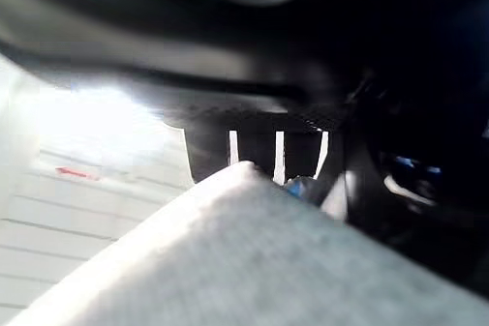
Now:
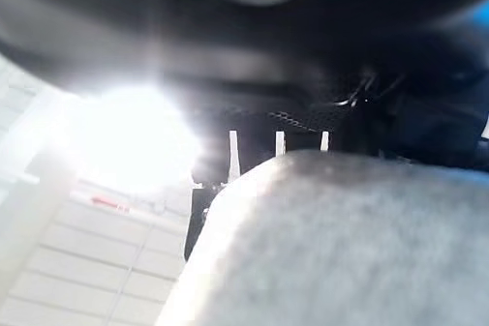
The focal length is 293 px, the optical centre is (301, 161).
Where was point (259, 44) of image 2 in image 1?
on the gripper
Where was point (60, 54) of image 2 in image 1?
on the gripper
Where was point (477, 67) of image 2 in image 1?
on the gripper
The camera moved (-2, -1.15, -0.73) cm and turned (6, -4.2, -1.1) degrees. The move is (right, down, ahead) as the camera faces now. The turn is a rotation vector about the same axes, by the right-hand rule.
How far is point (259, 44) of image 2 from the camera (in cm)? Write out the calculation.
Same point in image 1: it moves with the camera, so can't triangulate
Depth ≈ 5.7 cm
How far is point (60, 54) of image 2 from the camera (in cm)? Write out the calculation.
Same point in image 1: it moves with the camera, so can't triangulate
Depth ≈ 5.6 cm
